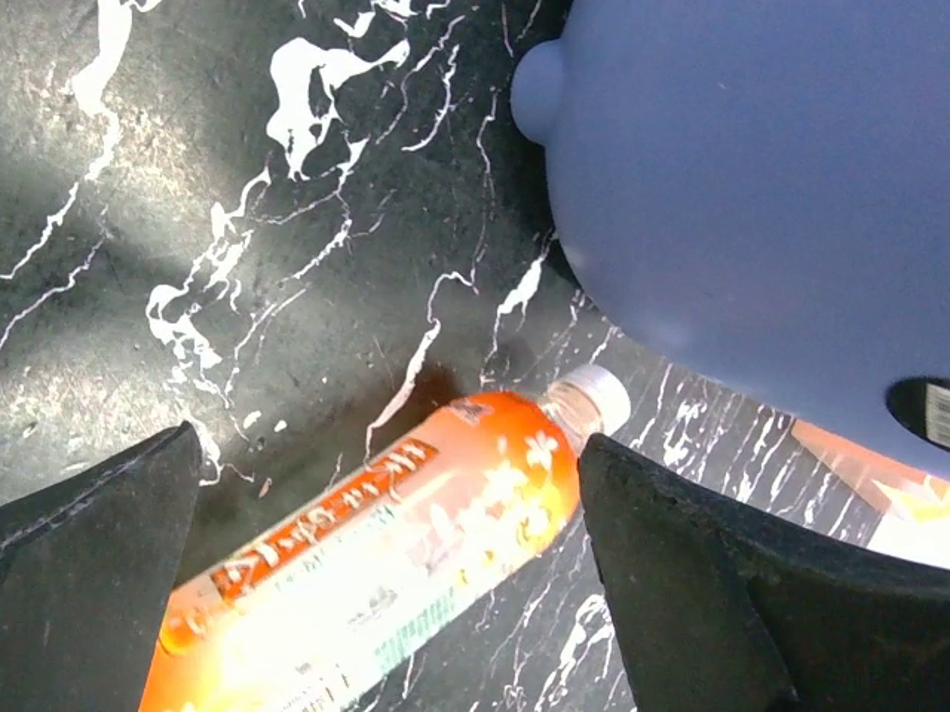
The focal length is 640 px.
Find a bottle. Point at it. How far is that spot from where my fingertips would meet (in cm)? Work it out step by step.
Where the fingertips would meet: pixel (385, 443), depth ≈ 14.9 cm
Bottle: pixel (297, 622), depth ≈ 16.8 cm
Ahead = object depth − fingertip depth = 16.8 − 14.9 = 1.9 cm
Right of the fingertips ≈ -2.3 cm
Down from the fingertips ≈ 4.9 cm
Total distance = √(ahead² + right² + down²) = √(1.9² + (-2.3)² + 4.9²) = 5.7 cm
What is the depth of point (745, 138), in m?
0.160
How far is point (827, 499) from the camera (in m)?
0.597
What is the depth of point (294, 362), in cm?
22.2
